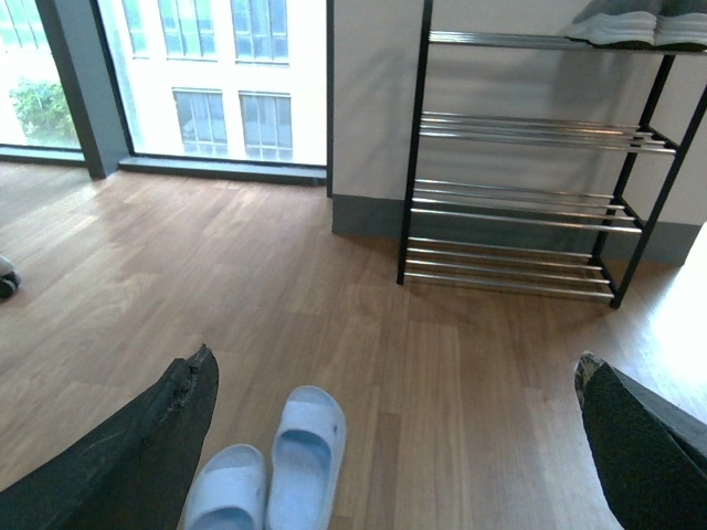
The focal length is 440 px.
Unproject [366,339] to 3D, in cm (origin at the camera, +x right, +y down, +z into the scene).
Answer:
(2.6, 13.4, 87.1)

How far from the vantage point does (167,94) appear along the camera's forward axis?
68.83 inches

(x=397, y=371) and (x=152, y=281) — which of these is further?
(x=152, y=281)

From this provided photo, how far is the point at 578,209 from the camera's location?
1.097 meters

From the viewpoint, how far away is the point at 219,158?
176.8 centimetres

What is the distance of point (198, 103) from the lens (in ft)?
5.740

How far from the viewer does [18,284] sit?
1.011 metres

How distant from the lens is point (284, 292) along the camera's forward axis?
1008mm

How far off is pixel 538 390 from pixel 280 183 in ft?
3.754

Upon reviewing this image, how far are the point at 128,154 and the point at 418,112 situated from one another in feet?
4.657

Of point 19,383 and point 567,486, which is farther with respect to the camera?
point 19,383

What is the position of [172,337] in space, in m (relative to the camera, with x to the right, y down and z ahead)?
(-0.359, 0.132, 0.877)

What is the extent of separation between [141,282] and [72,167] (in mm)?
1026

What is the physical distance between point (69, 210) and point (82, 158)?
484 millimetres

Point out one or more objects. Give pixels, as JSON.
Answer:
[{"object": "shoe rack", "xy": [520, 200]}]

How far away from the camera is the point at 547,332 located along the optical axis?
0.888 m

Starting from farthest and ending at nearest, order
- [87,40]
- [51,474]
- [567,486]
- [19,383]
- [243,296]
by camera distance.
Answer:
[87,40] > [243,296] > [19,383] > [567,486] > [51,474]

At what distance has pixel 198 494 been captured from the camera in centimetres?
57.7
